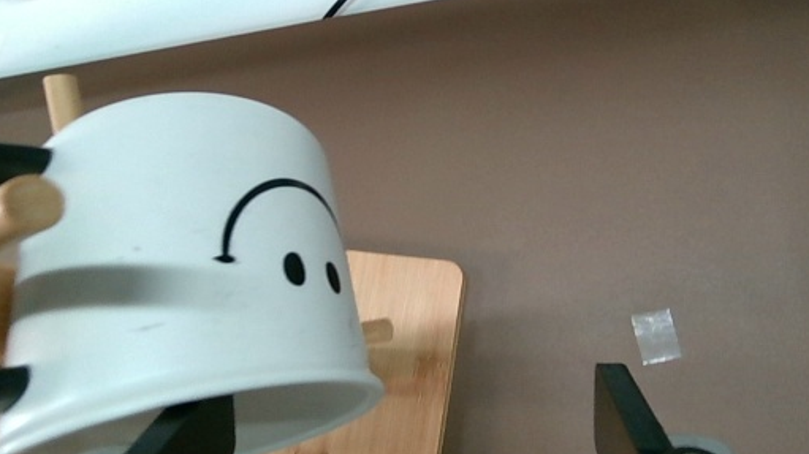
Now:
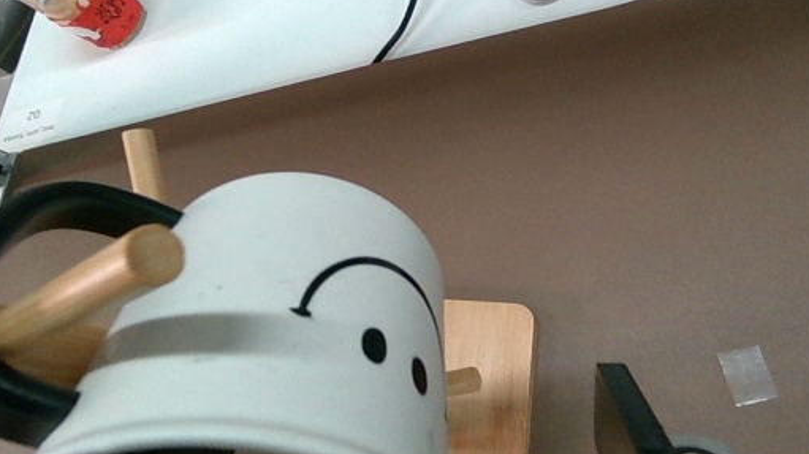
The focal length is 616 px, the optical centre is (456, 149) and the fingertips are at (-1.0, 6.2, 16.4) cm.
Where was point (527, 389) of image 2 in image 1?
[452, 342]
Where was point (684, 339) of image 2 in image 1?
[602, 301]
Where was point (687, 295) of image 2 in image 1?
[608, 259]
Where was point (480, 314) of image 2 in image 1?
[412, 269]
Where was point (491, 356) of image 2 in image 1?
[420, 309]
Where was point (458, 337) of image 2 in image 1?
[389, 291]
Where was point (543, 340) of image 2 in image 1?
[470, 296]
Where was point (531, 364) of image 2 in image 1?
[456, 318]
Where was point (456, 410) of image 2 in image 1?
[383, 358]
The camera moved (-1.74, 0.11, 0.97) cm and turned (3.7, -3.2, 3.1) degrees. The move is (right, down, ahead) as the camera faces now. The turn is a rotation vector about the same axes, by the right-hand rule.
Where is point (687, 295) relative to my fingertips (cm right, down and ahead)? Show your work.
Same point in image 1: (608, 259)
Lens distortion: small
Without the rotation = (608, 259) rotated by (-3.7, 3.2, -3.1) degrees = (654, 293)
Disparity in x = 654 − 687 = -33 px
Pixels from centre = 654 − 456 = 198 px
Depth = (focal length × move right − pixels from centre × move ahead) / disparity = (616 × (-1.74) − 198 × 0.97) / (-33) = (-1071.84 − 192.06) / (-33) = -1263.9 / (-33) = 38.3 cm
Right of the camera ≈ 14.5 cm
Down from the camera ≈ 9.1 cm
From the fingertips = (right, down, depth) − fingertips = (14.5, 9.1, 38.3) − (-1.0, 6.2, 16.4) = (15.5, 2.9, 21.9) cm
Between the fingers? no
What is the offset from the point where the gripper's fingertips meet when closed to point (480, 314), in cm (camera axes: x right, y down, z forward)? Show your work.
Same point in image 1: (412, 269)
Lens distortion: small
Without the rotation = (412, 269) rotated by (-3.7, 3.2, -3.1) degrees = (454, 312)
Disparity in x = 454 − 480 = -26 px
Pixels from centre = 454 − 456 = -2 px
Depth = (focal length × move right − pixels from centre × move ahead) / disparity = (616 × (-1.74) − (-2) × 0.97) / (-26) = (-1071.84 − (-1.94)) / (-26) = -1069.9 / (-26) = 41.2 cm
Right of the camera = (x − centre x) × depth / focal length = (480 − 456) × 41.2 / 616 = 1.6 cm
Down from the camera = (y − centre y) × depth / focal length = (314 − 149) × 41.2 / 616 = 11.0 cm
From the fingertips = (right, down, depth) − fingertips = (1.6, 11.0, 41.2) − (-1.0, 6.2, 16.4) = (2.6, 4.8, 24.8) cm
Between the fingers? no
